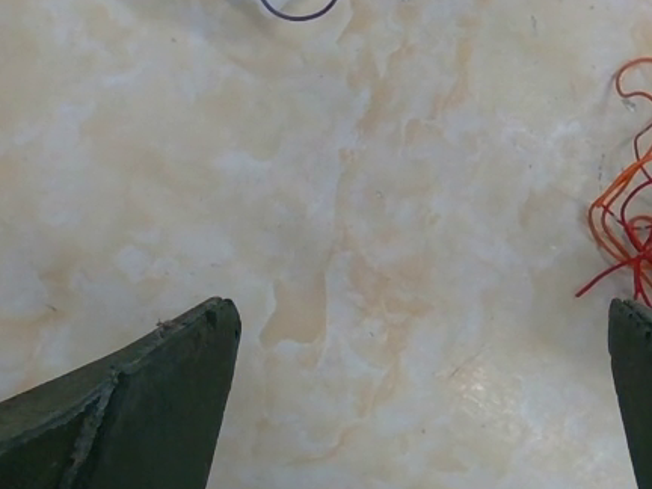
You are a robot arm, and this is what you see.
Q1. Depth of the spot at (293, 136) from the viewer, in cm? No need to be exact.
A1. Approx. 32 cm

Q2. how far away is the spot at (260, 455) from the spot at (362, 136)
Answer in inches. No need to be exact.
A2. Approx. 6 in

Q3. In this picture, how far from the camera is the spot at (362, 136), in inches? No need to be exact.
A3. Approx. 13 in

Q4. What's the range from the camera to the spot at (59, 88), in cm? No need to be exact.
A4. Approx. 33 cm

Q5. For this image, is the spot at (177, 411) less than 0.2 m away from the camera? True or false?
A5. True

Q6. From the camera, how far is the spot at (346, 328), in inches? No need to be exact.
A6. Approx. 12 in

